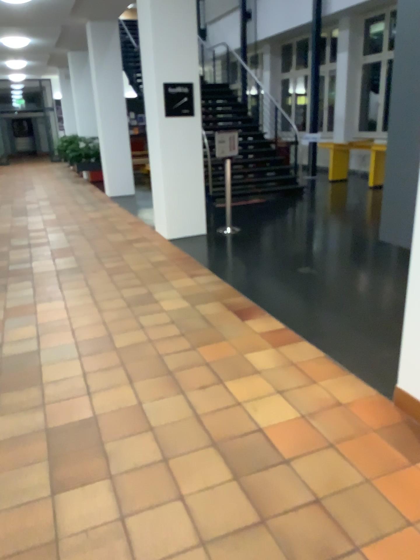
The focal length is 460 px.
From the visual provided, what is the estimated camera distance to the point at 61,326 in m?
3.67

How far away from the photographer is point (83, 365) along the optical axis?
3.03m

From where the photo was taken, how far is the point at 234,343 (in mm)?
3236

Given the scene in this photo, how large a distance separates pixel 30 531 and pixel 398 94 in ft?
8.05

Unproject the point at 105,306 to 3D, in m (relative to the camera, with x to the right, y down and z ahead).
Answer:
(-0.91, 0.28, 4.00)

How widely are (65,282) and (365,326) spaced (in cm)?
290

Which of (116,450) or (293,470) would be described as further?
(116,450)

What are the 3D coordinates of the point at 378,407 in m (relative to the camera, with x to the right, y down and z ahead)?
(0.90, 0.71, 2.43)

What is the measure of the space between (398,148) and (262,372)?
1.49m

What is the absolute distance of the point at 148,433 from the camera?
2324 millimetres

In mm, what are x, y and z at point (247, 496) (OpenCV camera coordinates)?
(158, 924, 1893)

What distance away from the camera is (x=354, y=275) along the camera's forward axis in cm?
444

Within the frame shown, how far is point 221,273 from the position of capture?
15.5 feet

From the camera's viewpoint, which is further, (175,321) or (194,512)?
(175,321)

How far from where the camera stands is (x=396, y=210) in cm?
226

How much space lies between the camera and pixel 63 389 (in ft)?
9.04

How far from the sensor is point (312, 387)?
104 inches

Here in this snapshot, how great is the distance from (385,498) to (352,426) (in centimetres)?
46

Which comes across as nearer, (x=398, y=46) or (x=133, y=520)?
(x=133, y=520)

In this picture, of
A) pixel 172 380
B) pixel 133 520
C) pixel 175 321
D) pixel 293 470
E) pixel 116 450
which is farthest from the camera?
pixel 175 321

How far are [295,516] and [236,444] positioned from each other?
486 millimetres

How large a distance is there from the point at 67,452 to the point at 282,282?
269 cm

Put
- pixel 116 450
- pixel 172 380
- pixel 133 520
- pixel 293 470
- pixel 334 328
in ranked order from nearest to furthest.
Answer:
pixel 133 520 < pixel 293 470 < pixel 116 450 < pixel 172 380 < pixel 334 328
